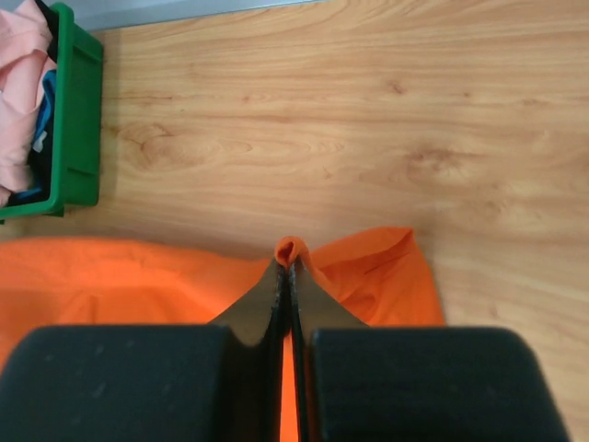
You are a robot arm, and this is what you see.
farther object (pixel (288, 34) | pixel (95, 53)) = pixel (95, 53)
range pixel (384, 300) to pixel (288, 34) = 27.0 cm
pixel (148, 304) camera distance = 36.7 cm
measured depth of pixel (382, 292) = 27.4 cm
pixel (358, 270) observed depth = 27.2 cm
pixel (537, 347) z distance from camera = 24.4 cm
